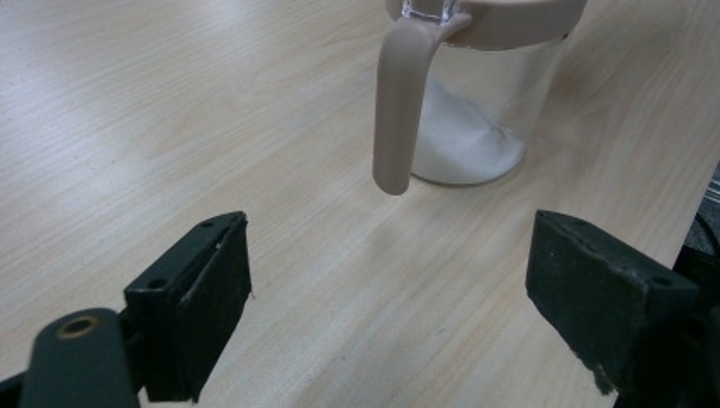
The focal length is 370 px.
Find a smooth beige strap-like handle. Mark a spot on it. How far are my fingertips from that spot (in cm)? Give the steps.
Where the fingertips would meet: at (393, 225), depth ≈ 11.2 cm
Smooth beige strap-like handle: at (416, 38), depth ≈ 11.8 cm
Ahead = object depth − fingertip depth = 11.8 − 11.2 = 0.6 cm
Right of the fingertips ≈ 0.8 cm
Down from the fingertips ≈ -6.0 cm
Total distance = √(ahead² + right² + down²) = √(0.6² + 0.8² + (-6.0)²) = 6.1 cm
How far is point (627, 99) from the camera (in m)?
0.243
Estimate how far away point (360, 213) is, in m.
0.184
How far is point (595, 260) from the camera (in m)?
0.073
